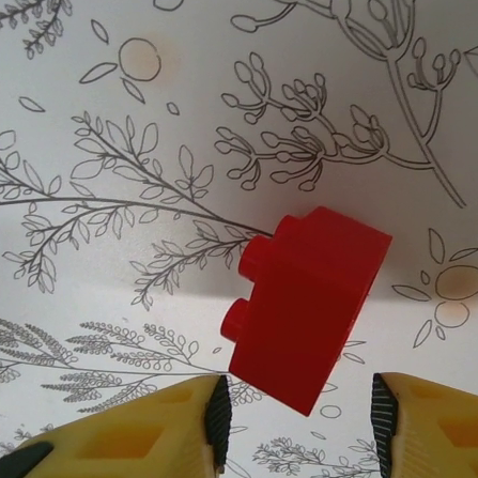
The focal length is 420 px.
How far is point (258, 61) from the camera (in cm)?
8.9
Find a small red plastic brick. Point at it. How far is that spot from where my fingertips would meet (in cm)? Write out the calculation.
Where the fingertips would meet: at (302, 392), depth ≈ 9.3 cm
Small red plastic brick: at (311, 274), depth ≈ 8.2 cm
Forward = object depth - fingertip depth = 8.2 - 9.3 = -1.1 cm
Right of the fingertips ≈ 0.2 cm
Down from the fingertips ≈ -2.8 cm
Straight-line distance = √(forward² + right² + down²) = √((-1.1)² + 0.2² + (-2.8)²) = 3.0 cm
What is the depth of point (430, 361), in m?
0.121
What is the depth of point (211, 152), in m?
0.097
